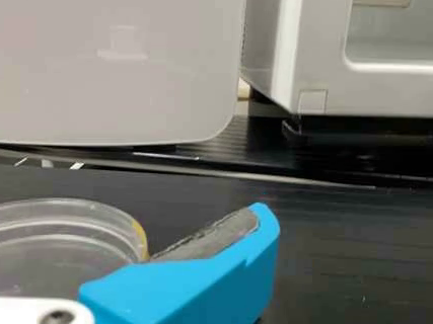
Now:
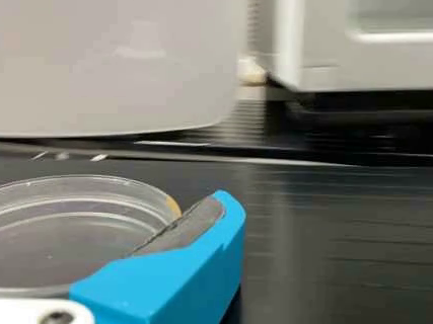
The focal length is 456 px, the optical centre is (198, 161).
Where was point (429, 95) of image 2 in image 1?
[411, 122]
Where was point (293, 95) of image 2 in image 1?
[284, 115]
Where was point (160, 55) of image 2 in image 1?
[159, 70]
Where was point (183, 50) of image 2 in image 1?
[181, 66]
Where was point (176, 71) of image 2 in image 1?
[173, 86]
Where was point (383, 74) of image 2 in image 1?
[370, 100]
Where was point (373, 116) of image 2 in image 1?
[360, 140]
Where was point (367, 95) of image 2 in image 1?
[354, 119]
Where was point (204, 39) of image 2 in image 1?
[202, 58]
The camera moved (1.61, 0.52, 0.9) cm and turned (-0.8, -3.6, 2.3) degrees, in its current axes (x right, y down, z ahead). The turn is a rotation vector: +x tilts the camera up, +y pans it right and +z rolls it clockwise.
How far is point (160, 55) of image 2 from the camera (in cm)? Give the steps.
Same point in image 1: (159, 70)
Lens distortion: small
Without the rotation = (159, 70) rotated by (0.8, 3.6, -2.3) degrees = (184, 65)
Parallax in x = 184 - 160 = 24 px
Pixels from centre = 184 - 198 = -14 px
Depth = (focal length × move right - pixels from centre × move ahead) / parallax = (456 × 1.61 - (-14) × 0.9) / 24 = (734.16 - (-12.6)) / 24 = 746.76 / 24 = 31.1 cm
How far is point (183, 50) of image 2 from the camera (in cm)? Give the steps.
Same point in image 1: (181, 66)
Lens distortion: small
Without the rotation = (181, 66) rotated by (0.8, 3.6, -2.3) degrees = (206, 60)
Parallax in x = 206 - 183 = 23 px
Pixels from centre = 206 - 198 = 8 px
Depth = (focal length × move right - pixels from centre × move ahead) / parallax = (456 × 1.61 - 8 × 0.9) / 23 = (734.16 - 7.2) / 23 = 726.96 / 23 = 31.6 cm
